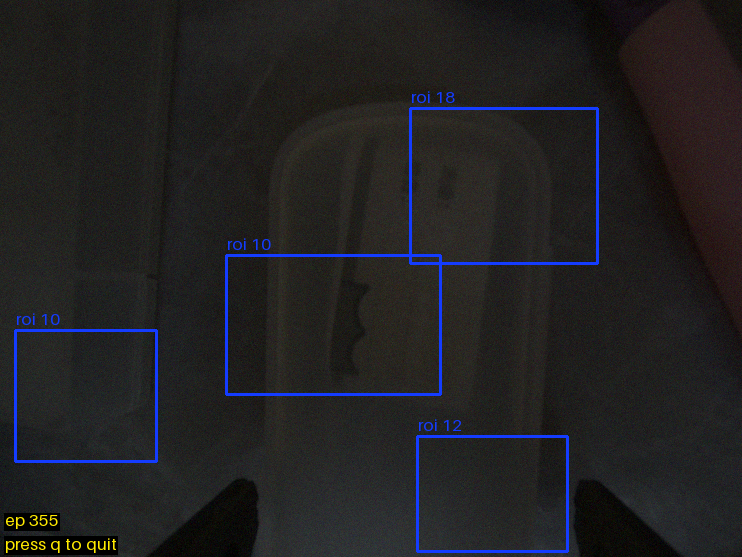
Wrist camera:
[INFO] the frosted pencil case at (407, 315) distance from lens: 106 mm
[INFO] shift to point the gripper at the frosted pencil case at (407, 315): 1 mm to the right; 38 mm up
